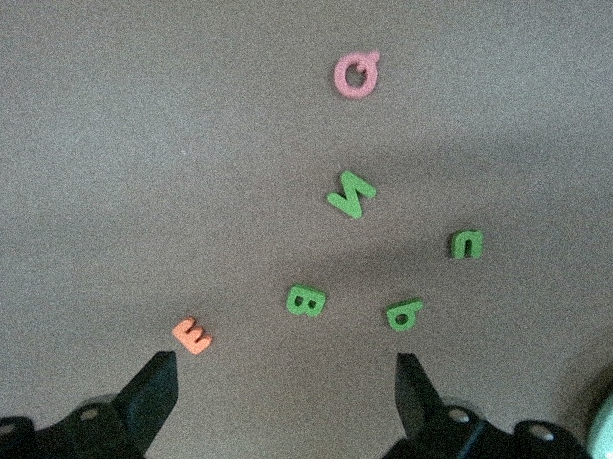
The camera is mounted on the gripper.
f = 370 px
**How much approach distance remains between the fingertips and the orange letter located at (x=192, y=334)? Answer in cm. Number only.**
16.2

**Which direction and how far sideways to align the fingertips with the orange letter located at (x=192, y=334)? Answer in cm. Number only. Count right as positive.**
-9.4

